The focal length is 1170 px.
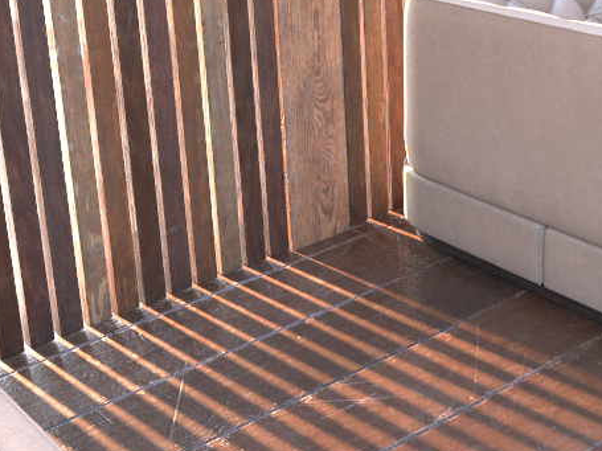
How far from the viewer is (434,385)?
10.4 ft

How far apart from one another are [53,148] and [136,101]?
11.4 inches

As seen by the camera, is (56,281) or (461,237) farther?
(461,237)

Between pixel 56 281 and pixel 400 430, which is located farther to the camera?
pixel 56 281

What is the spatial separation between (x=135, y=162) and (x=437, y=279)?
1014mm

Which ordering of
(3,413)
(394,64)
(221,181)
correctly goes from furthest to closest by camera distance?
(394,64) → (221,181) → (3,413)

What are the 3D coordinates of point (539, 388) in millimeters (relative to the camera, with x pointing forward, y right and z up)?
(3137, 620, -419)

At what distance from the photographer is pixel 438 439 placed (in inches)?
116

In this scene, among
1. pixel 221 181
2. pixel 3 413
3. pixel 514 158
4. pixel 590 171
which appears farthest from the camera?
pixel 221 181

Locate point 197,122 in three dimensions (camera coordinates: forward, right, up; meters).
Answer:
(3.56, -0.32, 0.32)

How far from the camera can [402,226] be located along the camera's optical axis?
409 centimetres

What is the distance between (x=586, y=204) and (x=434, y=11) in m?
0.75

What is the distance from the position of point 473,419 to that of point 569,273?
63cm

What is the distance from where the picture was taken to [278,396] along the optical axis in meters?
3.16

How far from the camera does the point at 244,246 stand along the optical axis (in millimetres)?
3843

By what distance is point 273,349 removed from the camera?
3379 mm

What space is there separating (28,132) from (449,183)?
1323mm

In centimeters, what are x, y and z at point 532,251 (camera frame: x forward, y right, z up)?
(351, 68, -7)

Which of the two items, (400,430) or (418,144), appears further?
(418,144)

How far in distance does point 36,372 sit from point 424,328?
3.64 feet

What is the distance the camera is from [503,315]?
11.5 feet

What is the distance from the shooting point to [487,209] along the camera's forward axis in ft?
11.9

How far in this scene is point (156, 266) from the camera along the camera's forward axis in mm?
3635
